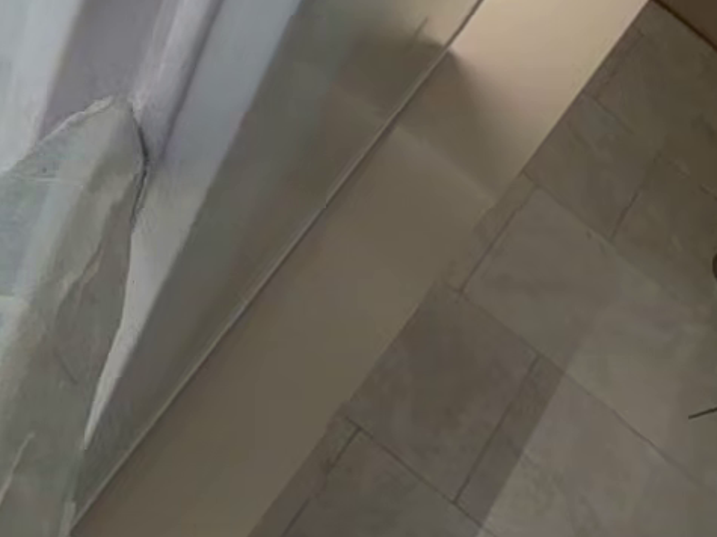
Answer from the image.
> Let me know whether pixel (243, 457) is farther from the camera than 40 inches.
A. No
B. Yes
A
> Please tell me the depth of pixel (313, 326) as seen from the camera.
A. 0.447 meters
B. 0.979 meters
A
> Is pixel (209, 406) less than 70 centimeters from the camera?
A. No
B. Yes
B
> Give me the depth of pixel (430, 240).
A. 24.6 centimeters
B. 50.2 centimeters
B
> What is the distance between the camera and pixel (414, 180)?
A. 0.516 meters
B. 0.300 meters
A
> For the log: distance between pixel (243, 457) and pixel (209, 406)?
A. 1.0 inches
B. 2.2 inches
A
